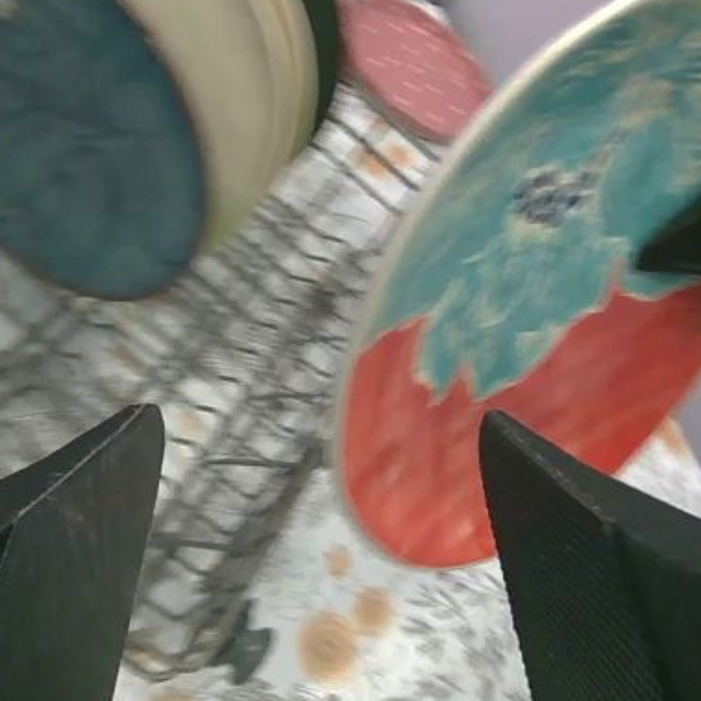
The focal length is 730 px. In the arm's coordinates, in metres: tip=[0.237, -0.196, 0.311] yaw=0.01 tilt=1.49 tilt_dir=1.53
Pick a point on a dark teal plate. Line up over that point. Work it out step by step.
Dark teal plate: pixel (34, 95)
Going straight down, the gripper lands at: (10, 657)
Offset right in the picture ≈ -0.072 m (as if seen from straight overhead; perspective puts the point's pixel right of the landing spot)
Offset up in the picture ≈ 0.251 m
Picture right, in the arm's axes = (cos(yaw), sin(yaw)) = (cos(0.01), sin(0.01)) = (1.000, 0.010)
Picture up, in the arm's axes = (-sin(yaw), cos(yaw)) = (-0.010, 1.000)
Move = offset right · picture right + offset up · picture up = -0.072 · (1.000, 0.010) + 0.251 · (-0.010, 1.000) = (-0.075, 0.250) m
Goal = tip + move = (0.237, -0.196) + (-0.075, 0.250) = (0.162, 0.054) m
Length of the move = √((-0.075)² + 0.250²) = 0.261 m
Lined up before the move (within 0.02 m)? 0.261 ≥ 0.02, so no
